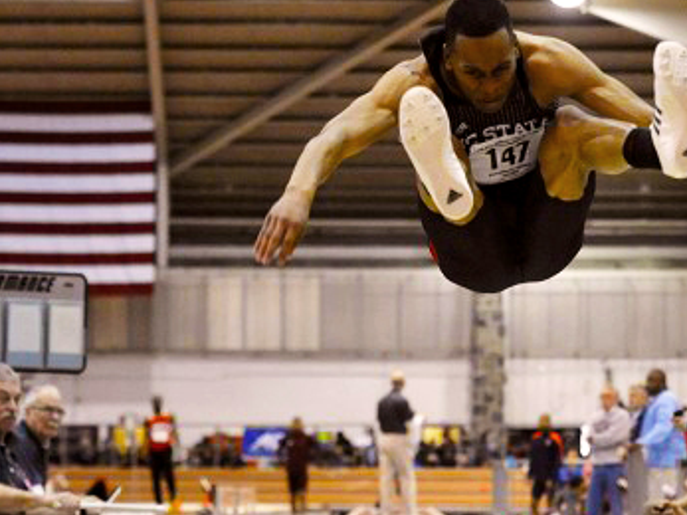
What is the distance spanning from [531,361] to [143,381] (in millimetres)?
6910

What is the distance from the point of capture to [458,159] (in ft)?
19.1

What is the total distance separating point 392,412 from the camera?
23.7 metres

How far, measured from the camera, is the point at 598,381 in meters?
31.3

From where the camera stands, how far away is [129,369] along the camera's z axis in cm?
3196

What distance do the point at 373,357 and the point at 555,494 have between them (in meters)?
10.2

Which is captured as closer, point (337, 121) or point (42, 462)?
point (337, 121)

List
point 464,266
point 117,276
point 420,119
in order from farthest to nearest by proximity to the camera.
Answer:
point 117,276
point 464,266
point 420,119

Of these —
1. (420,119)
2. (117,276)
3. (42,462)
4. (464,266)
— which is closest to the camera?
(420,119)

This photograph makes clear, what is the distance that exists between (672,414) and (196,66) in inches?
604

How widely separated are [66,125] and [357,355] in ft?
22.9

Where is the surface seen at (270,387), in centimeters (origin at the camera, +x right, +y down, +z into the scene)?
(-131, 234, 3215)

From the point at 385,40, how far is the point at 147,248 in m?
4.97

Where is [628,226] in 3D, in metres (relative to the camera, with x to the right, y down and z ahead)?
(5.21, -0.57, 32.20)

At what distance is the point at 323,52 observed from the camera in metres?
28.2

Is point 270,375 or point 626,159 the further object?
point 270,375

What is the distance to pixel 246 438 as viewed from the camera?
31438 mm

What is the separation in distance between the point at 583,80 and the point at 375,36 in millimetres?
21291

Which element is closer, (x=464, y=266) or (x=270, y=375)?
(x=464, y=266)

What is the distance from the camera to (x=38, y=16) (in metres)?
27.8

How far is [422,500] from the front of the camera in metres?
29.4

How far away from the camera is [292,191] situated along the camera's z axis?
17.7 feet

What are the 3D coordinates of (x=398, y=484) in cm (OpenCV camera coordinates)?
(80, 327, 2558)
